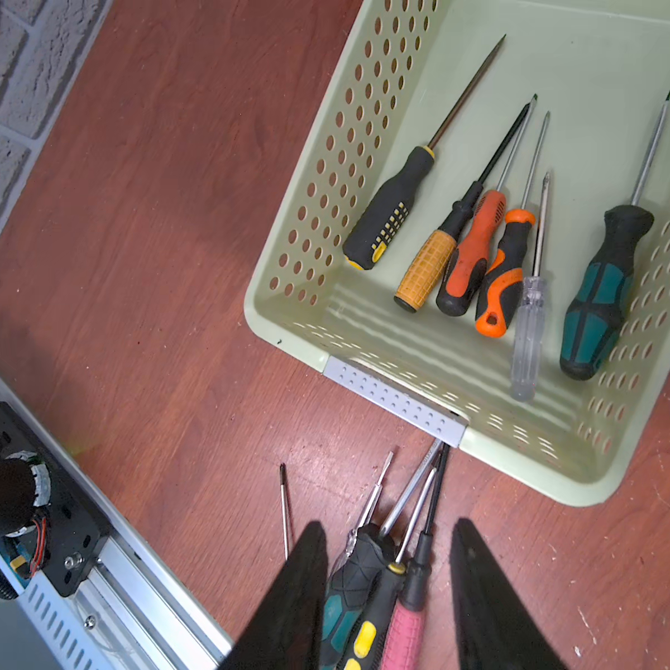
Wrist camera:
**Question:** Is the bin located at <315, 191> less than 10 centimetres from the gripper's fingertips? (Y/N)
**Answer:** N

